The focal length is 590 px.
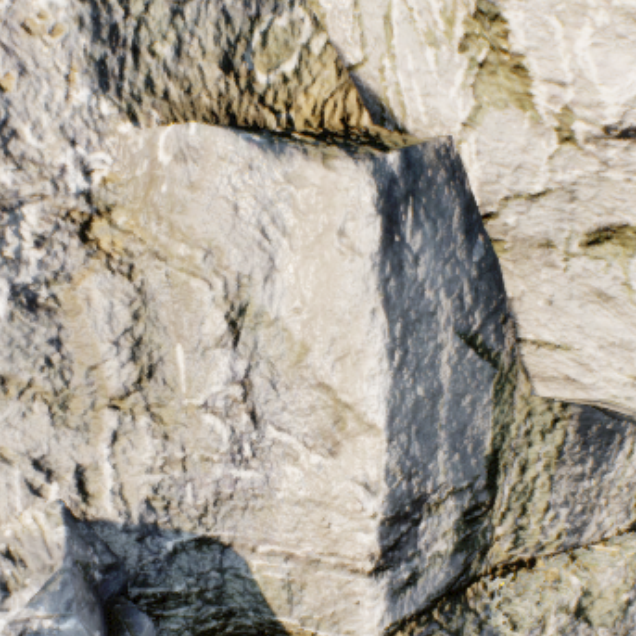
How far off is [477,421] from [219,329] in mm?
3023

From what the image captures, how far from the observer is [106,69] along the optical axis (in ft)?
19.2

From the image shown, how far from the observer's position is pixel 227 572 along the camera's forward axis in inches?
260

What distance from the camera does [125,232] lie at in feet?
19.7

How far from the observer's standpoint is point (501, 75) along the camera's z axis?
17.3 ft

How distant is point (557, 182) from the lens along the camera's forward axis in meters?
5.67

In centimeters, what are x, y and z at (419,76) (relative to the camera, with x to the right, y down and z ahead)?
(83, -203, 577)

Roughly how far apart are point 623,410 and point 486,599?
282 centimetres

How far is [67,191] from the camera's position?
588 cm

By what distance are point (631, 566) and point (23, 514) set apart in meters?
7.66

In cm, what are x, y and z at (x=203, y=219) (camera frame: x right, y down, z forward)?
(-113, -90, 581)

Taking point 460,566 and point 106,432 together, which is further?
point 460,566

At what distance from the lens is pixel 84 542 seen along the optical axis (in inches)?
235

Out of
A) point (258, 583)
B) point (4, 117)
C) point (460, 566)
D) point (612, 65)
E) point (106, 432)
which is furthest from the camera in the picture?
point (460, 566)

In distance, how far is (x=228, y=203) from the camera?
575 centimetres

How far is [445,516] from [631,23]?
15.5ft

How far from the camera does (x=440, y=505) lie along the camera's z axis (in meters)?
6.67

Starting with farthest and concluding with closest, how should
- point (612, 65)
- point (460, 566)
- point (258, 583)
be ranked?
point (460, 566), point (258, 583), point (612, 65)

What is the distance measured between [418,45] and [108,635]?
652cm

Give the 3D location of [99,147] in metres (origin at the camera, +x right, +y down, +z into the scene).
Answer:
(-2.16, -1.62, 5.90)

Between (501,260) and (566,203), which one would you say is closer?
(566,203)

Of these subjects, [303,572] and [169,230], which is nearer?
[169,230]

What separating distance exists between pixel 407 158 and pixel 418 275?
3.37ft
